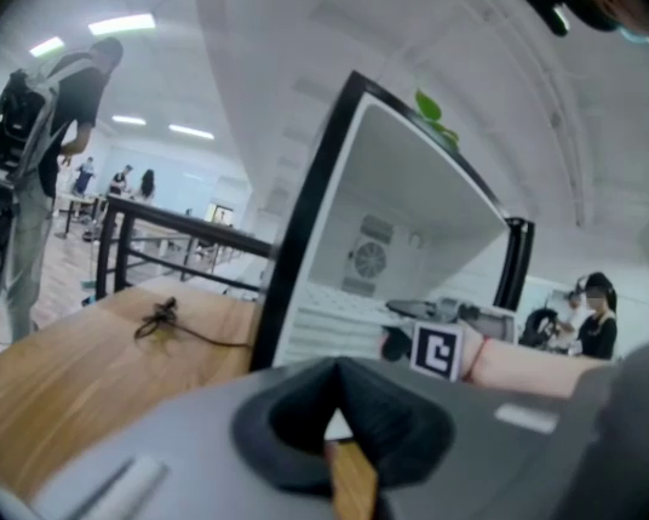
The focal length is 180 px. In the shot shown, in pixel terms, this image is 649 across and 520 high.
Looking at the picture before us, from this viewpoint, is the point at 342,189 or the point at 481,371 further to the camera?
the point at 342,189

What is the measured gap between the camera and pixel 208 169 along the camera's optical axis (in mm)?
3666

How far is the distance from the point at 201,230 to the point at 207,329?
0.475 m

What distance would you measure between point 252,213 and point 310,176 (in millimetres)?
4541

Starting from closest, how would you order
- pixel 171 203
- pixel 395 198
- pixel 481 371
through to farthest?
pixel 481 371 < pixel 395 198 < pixel 171 203

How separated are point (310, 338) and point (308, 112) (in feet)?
11.030

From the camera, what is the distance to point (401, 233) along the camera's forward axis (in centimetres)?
42.2

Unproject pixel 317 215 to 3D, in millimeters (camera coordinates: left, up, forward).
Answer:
(6, 38, 150)

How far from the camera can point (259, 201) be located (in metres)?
4.182

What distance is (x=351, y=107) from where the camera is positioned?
14.7 cm

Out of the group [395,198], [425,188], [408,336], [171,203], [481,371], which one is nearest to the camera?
[481,371]

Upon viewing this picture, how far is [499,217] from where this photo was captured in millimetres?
247

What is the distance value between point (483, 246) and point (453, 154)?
0.750 ft

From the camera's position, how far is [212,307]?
0.550 metres

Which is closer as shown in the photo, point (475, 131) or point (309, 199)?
point (309, 199)

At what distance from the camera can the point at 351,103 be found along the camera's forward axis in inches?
5.79

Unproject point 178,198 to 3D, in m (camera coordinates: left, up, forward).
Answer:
(3.398, 1.453, 3.545)

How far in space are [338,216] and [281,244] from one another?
9.68 inches

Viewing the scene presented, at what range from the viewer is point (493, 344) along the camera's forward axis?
0.126 m

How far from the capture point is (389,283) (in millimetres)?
423

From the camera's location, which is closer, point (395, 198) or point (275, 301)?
point (275, 301)

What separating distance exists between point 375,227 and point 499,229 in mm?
264

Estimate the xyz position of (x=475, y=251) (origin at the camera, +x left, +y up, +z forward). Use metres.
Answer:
(-0.324, 0.021, 0.322)
